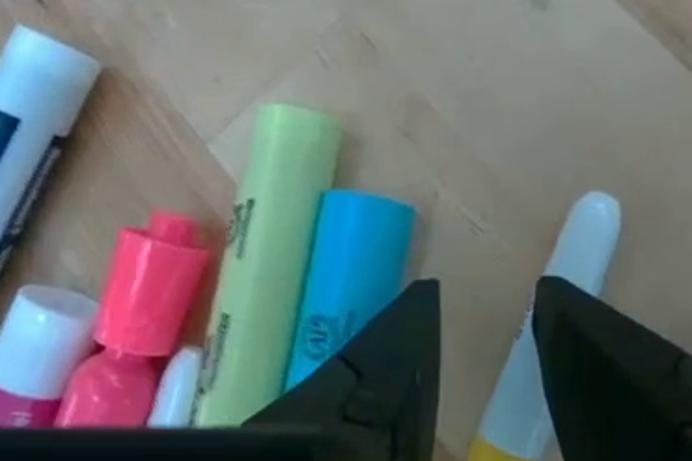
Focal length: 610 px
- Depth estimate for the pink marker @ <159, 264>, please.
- Approximately 11.8cm.
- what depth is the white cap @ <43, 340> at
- Approximately 11.9cm.
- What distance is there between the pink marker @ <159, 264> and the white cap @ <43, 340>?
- Approximately 2.8cm.
